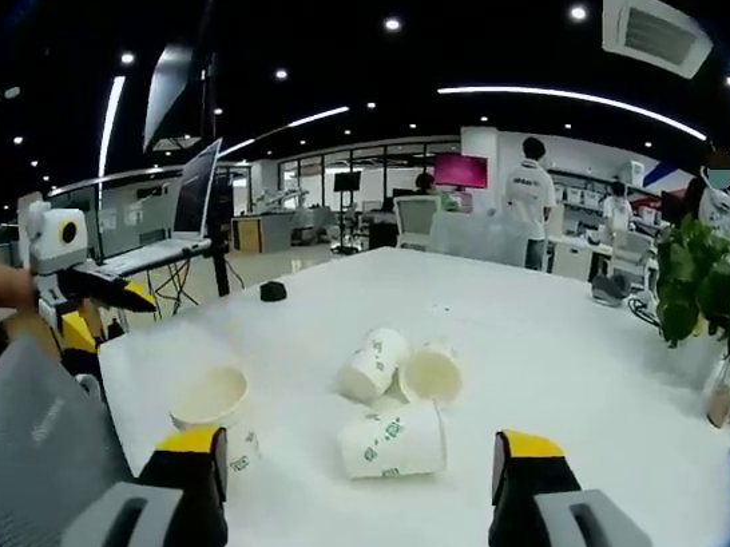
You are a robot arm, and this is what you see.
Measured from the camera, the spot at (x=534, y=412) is 0.273 meters away.
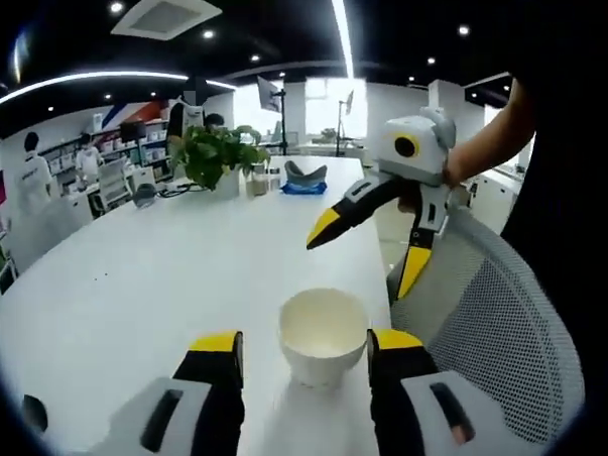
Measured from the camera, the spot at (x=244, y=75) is 4.294 meters away.
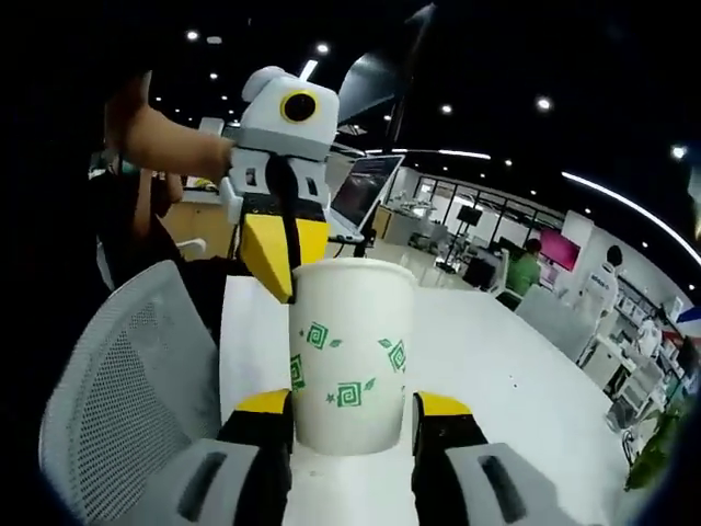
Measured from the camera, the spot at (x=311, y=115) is 0.136 meters away.
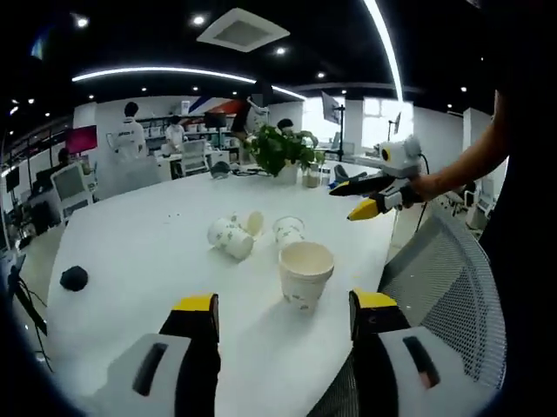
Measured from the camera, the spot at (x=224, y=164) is 1.096 meters away.
